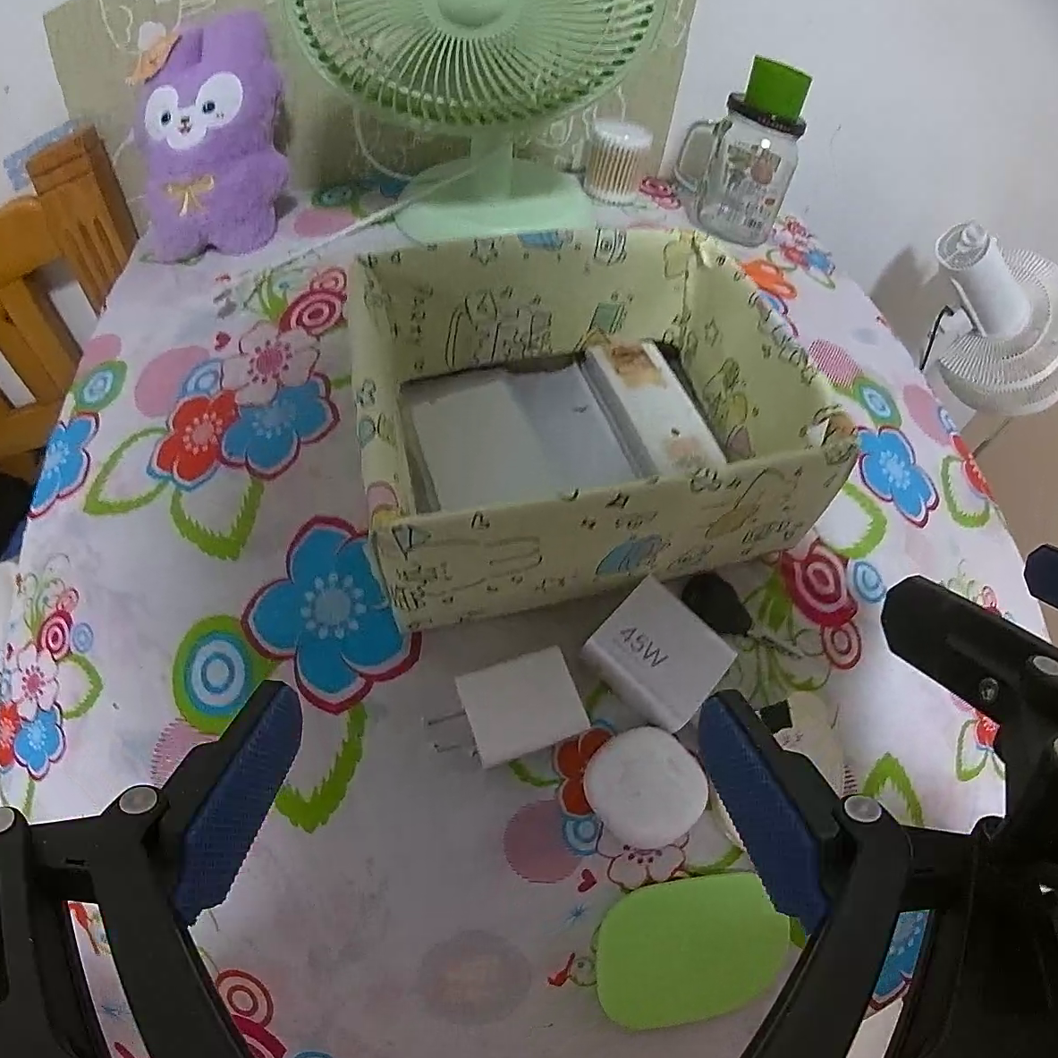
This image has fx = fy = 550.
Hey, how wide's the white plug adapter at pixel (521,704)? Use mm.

45 mm.

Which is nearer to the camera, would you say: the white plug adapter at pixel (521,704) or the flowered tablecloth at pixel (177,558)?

The white plug adapter.

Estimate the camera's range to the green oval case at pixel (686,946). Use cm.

17.8 cm.

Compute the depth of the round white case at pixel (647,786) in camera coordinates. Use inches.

7.9 in.

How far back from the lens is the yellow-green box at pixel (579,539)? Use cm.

18.9 cm.

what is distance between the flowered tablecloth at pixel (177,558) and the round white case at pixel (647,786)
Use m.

0.254 m.

